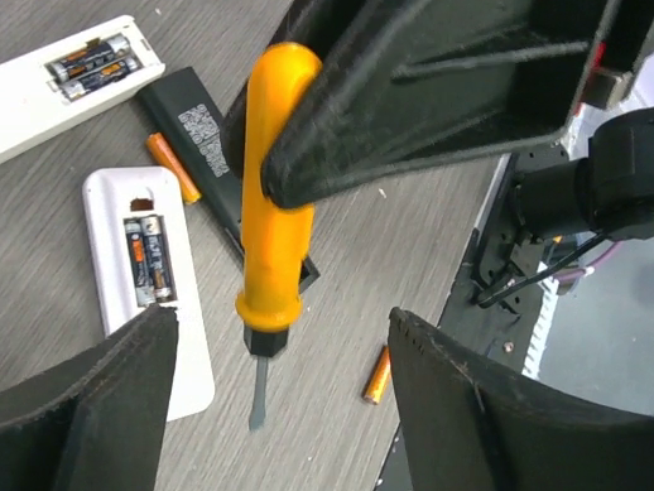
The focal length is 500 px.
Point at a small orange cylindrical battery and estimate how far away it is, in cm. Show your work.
Position in the image: (159, 147)
Opposite edges: (150, 135), (196, 201)
Apparent size = sqrt((196 - 150)^2 + (201 - 135)^2) = 80 px
Real size ≈ 4.3 cm
Distance from the camera = focal length * real size / apparent size = 500 * 4.3 / 80 = 26.9 cm
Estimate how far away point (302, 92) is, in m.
0.102
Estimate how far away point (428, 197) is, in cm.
39.9
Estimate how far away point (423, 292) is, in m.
0.381
